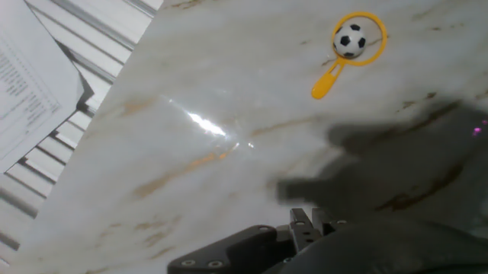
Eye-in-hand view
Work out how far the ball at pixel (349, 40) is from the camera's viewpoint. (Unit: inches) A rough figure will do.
14
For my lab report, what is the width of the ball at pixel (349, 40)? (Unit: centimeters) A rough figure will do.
3
